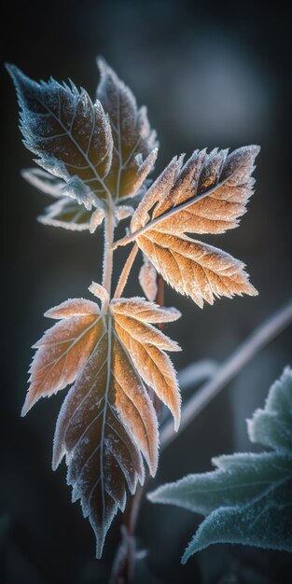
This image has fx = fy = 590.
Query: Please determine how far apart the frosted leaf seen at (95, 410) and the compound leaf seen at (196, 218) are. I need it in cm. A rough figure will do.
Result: 7 cm or so.
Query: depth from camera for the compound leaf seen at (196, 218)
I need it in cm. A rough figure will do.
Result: It's 18 cm away.
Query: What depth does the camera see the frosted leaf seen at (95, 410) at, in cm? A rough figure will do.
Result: The camera is 18 cm from the frosted leaf seen at (95, 410).
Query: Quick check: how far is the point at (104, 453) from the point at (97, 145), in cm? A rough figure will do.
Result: approx 9 cm
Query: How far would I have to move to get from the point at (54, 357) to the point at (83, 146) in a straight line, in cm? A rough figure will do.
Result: That's roughly 7 cm.
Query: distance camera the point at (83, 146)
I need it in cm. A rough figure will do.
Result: Looks like 18 cm.
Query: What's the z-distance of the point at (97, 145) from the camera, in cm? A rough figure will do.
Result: The depth is 18 cm.
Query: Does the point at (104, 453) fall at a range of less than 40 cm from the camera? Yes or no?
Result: Yes.
